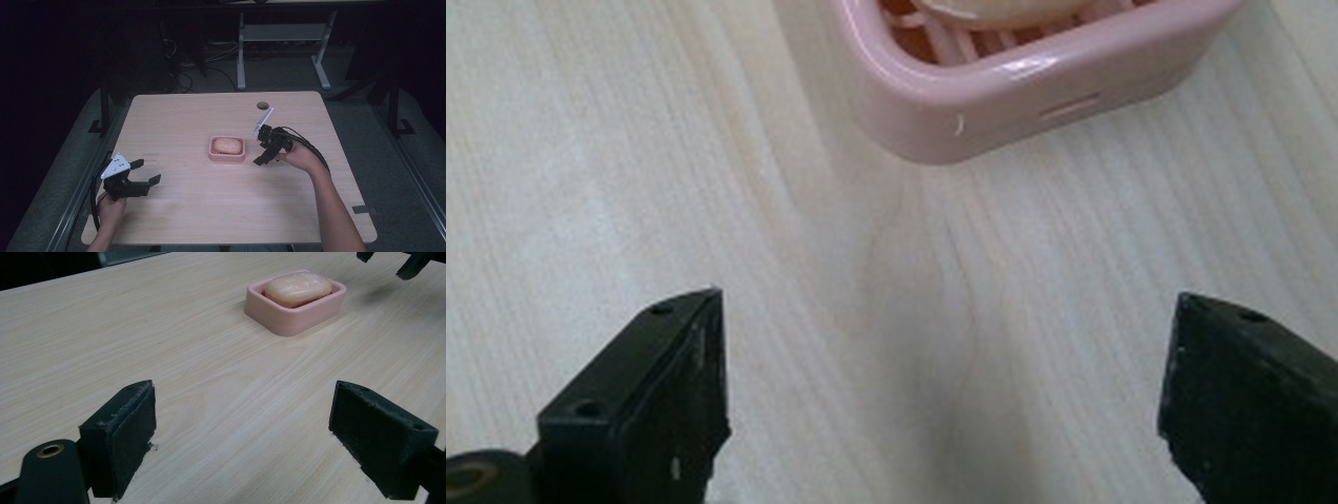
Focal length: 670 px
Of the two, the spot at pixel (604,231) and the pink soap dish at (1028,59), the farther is the spot at pixel (604,231).
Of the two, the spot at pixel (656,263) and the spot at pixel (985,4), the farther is the spot at pixel (656,263).
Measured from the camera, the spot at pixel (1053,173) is 15.8cm away.
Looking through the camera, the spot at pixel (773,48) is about 16.5cm away.
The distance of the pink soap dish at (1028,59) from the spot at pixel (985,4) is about 1.3cm.
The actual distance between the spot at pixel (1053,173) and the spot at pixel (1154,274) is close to 3.3cm.
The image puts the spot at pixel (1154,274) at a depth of 15.3cm.
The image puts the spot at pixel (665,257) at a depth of 15.7cm.
